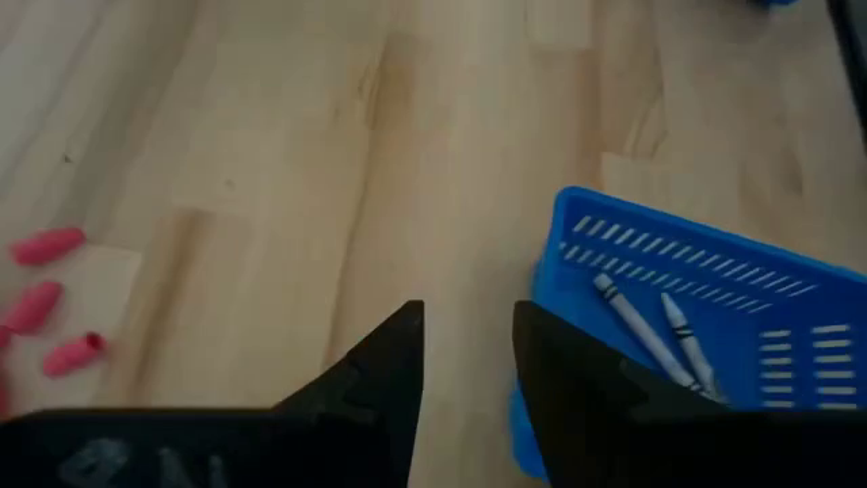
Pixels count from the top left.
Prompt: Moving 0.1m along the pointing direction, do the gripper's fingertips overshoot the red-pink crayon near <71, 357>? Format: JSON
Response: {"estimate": true}

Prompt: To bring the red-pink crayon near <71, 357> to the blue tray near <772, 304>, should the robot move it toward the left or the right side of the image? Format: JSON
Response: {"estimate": "right"}

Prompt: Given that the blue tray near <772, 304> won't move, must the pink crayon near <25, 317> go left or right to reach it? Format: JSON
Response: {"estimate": "right"}

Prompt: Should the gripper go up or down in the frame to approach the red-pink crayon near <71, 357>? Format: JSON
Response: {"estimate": "down"}

